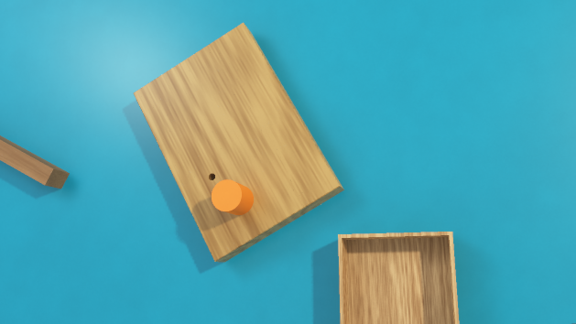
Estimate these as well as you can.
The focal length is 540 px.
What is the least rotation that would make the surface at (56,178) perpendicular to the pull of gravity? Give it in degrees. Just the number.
90
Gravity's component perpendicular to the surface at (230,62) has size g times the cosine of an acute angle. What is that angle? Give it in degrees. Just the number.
0
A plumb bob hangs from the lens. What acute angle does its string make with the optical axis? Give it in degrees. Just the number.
18
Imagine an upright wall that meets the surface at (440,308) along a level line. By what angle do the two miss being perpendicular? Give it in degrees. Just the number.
0
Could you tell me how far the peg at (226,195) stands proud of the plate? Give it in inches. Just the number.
1
